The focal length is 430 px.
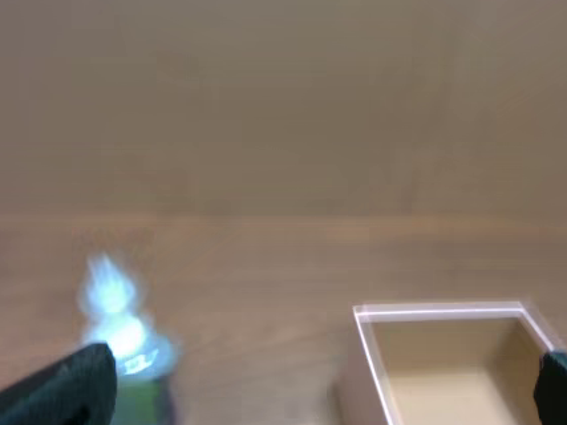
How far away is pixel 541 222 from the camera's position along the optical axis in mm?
787

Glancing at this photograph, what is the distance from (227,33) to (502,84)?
16.82 inches

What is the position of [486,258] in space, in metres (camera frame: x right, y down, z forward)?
(0.330, 0.075, 0.670)

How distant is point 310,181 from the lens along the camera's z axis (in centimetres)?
69.4

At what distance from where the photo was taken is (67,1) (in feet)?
1.680

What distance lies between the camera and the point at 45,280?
1.784ft

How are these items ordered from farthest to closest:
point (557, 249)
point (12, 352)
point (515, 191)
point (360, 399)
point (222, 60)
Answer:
point (515, 191) > point (557, 249) > point (222, 60) > point (12, 352) > point (360, 399)

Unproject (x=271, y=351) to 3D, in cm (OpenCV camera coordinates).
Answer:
(-1.2, 15.4, 48.2)

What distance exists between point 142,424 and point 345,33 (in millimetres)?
505

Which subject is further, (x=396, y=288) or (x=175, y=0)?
(x=396, y=288)

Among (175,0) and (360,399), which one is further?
(175,0)

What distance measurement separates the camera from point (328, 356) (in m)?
0.480

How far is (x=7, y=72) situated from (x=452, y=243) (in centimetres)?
66.5

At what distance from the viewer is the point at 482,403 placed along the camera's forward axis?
440mm

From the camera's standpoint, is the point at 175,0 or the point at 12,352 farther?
the point at 175,0

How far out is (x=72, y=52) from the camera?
1.777ft

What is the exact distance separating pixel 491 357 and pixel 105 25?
0.592 metres

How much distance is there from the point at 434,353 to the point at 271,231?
31.5cm

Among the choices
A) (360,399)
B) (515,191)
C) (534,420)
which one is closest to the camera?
(360,399)

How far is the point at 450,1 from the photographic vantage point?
56.8 centimetres

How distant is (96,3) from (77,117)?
14.6cm

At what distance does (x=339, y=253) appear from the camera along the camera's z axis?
64.7cm

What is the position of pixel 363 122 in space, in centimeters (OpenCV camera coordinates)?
(12.3, -13.7, 65.1)
